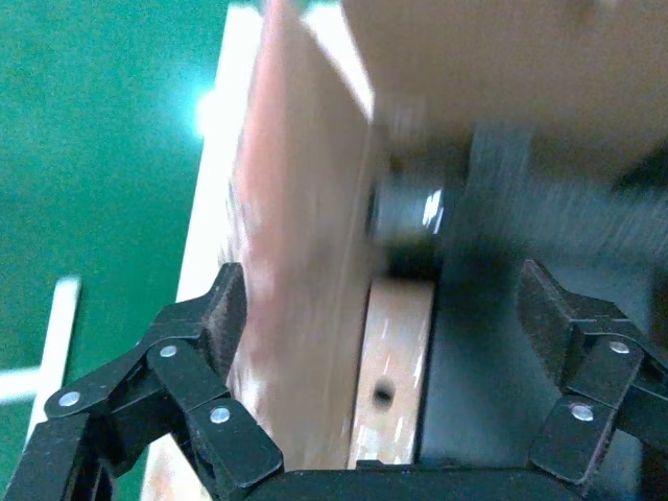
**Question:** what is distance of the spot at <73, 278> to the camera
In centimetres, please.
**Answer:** 44.0 centimetres or so.

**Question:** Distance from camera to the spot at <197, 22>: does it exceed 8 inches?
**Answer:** yes

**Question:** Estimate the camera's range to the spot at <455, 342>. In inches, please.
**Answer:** Close to 13.1 inches.

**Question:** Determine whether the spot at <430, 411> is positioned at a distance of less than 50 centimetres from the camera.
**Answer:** yes

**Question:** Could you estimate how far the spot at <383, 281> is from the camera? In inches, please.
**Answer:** Looks like 13.4 inches.

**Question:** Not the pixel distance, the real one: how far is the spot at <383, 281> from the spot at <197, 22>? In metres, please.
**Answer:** Around 0.290 metres.

